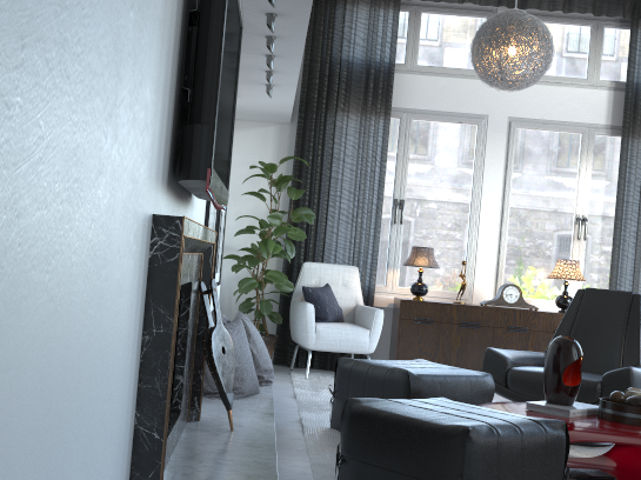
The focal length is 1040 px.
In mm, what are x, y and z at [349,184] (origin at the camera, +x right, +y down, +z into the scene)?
(222, -430, 8072)

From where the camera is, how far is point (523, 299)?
25.8 ft

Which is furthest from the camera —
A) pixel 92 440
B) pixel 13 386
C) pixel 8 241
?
pixel 92 440

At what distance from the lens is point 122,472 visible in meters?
2.39

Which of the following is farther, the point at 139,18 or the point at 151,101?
the point at 151,101

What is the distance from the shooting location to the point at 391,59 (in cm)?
811

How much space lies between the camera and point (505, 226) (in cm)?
827

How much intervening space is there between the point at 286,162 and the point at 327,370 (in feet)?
5.39

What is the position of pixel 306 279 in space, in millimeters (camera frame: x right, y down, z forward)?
(-109, 297, 7861)

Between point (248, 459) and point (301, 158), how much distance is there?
4.81 meters

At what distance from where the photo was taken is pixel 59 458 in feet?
5.12

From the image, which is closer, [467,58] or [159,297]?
[159,297]

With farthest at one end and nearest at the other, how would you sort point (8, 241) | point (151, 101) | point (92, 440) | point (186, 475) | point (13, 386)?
point (186, 475), point (151, 101), point (92, 440), point (13, 386), point (8, 241)

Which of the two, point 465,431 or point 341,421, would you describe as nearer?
point 465,431

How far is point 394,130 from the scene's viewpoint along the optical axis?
8.26 metres

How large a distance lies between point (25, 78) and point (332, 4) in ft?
23.5

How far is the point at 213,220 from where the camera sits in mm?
5128

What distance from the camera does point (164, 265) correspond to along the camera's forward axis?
255 cm

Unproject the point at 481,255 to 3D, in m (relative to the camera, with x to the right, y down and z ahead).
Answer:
(1.25, 0.12, 8.26)

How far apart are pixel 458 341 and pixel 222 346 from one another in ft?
13.0

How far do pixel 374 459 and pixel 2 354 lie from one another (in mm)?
2428

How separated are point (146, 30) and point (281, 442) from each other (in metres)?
2.94

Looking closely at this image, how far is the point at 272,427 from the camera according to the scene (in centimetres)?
419
